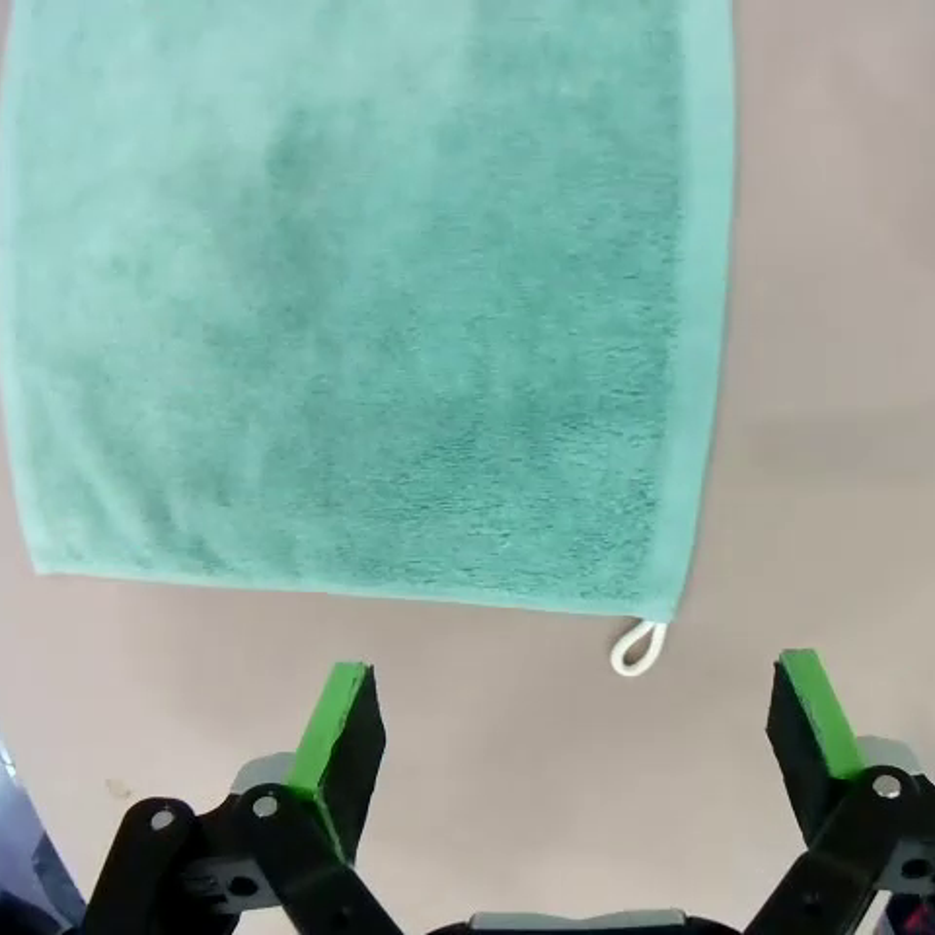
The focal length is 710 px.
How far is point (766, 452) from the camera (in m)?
0.28
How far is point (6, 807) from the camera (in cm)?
155.9
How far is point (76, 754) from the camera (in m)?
0.34
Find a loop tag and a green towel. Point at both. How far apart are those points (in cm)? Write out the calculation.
Loop tag: at (635, 649), depth: about 31.1 cm
Green towel: at (365, 293), depth: about 26.5 cm
Difference across the image: about 18.6 cm
Depth difference = 31.1 - 26.5 = 4.6 cm
Distance = sqrt(difference across the image^2 + depth difference^2) = sqrt(18.6^2 + 4.6^2) = 19.2 cm
